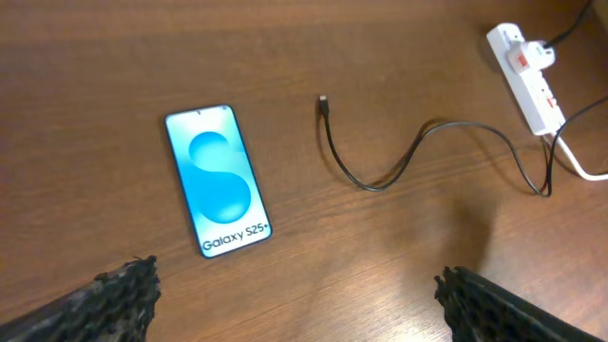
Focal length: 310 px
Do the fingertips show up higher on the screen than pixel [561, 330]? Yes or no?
Yes.
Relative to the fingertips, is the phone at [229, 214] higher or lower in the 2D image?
Higher.
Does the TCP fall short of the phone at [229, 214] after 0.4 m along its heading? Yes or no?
No.
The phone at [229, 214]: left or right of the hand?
Left.
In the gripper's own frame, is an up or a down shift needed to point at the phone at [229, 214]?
Down.
